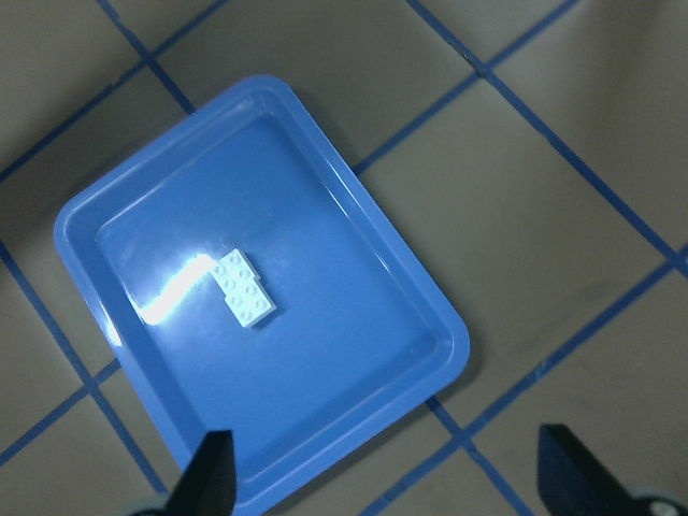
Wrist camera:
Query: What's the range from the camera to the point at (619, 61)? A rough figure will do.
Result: 0.46 metres from the camera.
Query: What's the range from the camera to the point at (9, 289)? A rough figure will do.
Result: 0.50 metres from the camera.
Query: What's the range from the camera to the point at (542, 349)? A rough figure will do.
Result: 0.43 metres from the camera.
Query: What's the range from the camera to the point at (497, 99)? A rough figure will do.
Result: 0.47 metres from the camera.
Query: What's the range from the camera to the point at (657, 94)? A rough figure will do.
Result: 0.45 metres from the camera.
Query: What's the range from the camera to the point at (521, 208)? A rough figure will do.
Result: 0.45 metres from the camera.
